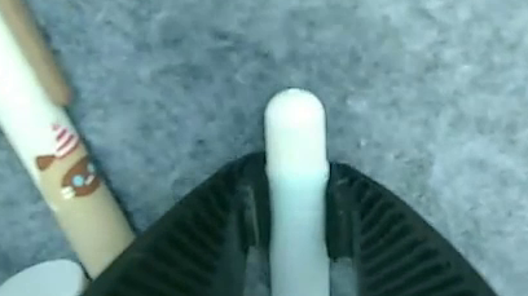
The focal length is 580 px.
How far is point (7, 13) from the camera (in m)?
0.100
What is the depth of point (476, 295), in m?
0.088
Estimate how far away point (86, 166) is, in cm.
11.1
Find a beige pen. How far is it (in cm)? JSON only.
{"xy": [3, 39], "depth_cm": 10.0}
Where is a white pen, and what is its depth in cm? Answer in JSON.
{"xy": [294, 142], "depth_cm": 10.7}
